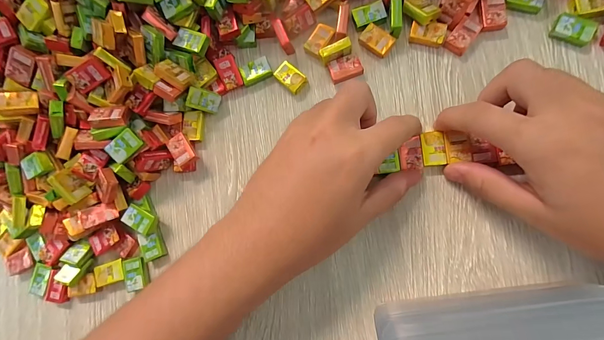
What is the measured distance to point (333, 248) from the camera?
18.6cm

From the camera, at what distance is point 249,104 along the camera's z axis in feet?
0.86

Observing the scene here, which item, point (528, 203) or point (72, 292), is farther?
point (72, 292)

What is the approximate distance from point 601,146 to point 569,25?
0.12 m

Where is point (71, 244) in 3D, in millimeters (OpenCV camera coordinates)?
(-195, 63, 256)

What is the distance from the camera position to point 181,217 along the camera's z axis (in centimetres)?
25.9

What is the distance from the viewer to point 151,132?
0.828ft

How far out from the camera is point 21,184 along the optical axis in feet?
0.83

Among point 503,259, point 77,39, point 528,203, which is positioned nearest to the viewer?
point 528,203

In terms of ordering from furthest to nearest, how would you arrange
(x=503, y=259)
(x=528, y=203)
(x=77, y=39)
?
(x=77, y=39) → (x=503, y=259) → (x=528, y=203)

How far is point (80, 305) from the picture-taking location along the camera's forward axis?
0.866 feet

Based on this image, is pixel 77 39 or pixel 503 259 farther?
pixel 77 39

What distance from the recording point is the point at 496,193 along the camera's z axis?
193 mm

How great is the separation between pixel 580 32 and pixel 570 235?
0.502 feet

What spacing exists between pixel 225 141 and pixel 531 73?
220mm

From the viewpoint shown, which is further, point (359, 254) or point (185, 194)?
point (185, 194)

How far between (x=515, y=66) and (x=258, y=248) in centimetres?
19.2

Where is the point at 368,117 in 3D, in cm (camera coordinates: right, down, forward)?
(4.7, -3.7, 21.5)

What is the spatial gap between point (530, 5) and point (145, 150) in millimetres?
316

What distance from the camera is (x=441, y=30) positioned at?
0.775 feet

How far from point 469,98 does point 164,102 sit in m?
0.24

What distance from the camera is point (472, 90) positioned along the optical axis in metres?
0.23

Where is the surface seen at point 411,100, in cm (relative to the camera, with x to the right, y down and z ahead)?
(8.6, -5.5, 24.0)
